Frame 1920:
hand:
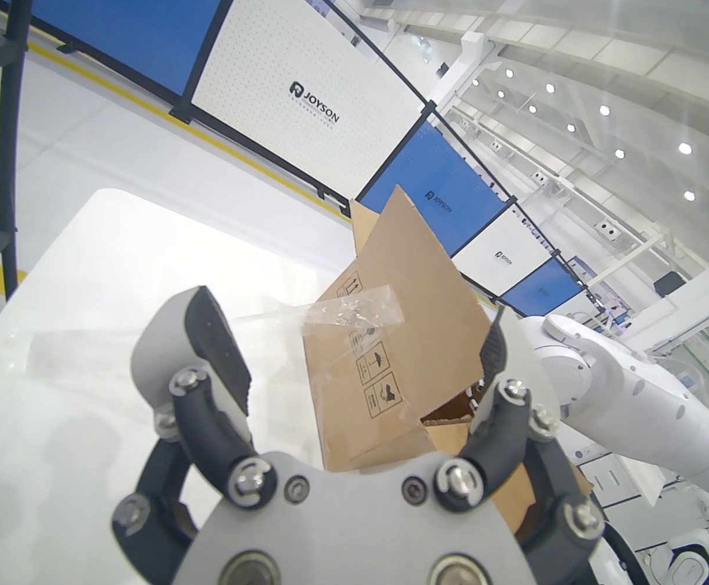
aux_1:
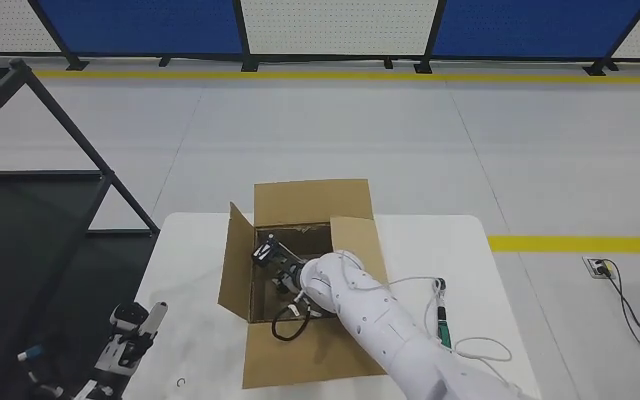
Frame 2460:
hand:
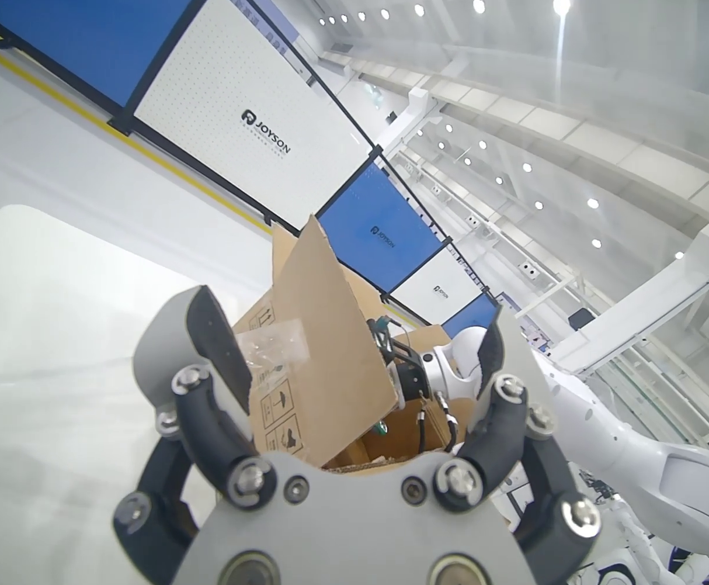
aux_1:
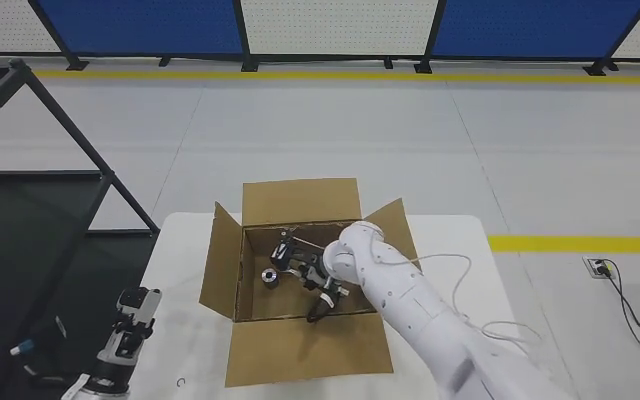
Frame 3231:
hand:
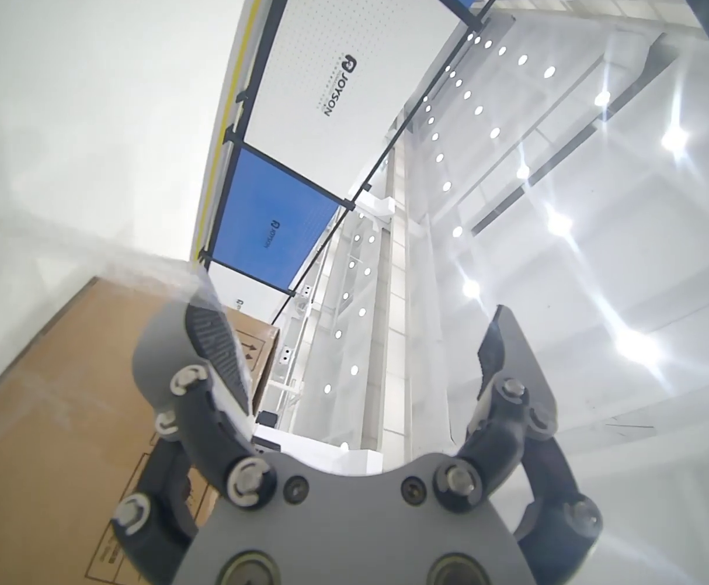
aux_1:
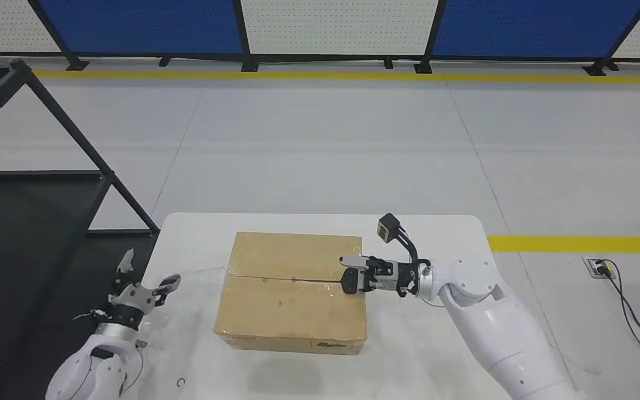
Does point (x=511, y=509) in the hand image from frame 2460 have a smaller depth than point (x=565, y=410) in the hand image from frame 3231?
Yes.
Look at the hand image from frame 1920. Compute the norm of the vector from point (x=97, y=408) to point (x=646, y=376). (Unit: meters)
Roughly 0.5 m.
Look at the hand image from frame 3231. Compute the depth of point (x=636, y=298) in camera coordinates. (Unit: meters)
Roughly 4.0 m.
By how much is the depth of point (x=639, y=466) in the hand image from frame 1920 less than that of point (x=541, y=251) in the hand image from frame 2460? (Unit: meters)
5.0 m.
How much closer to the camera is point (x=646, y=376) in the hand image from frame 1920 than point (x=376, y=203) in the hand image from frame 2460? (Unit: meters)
2.5 m.
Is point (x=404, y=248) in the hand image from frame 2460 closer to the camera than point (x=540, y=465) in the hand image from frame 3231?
No.
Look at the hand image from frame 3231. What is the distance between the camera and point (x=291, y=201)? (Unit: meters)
Roughly 2.6 m.
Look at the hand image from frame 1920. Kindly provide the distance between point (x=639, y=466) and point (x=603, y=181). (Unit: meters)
Roughly 6.4 m.
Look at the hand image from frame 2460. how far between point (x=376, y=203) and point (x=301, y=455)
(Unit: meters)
Roughly 2.7 m.
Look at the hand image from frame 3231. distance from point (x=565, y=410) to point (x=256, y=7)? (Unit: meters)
Roughly 6.2 m.
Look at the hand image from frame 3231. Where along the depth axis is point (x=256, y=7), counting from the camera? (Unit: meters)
Roughly 1.5 m.
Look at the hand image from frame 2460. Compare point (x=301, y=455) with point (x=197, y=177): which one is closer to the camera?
Point (x=301, y=455).
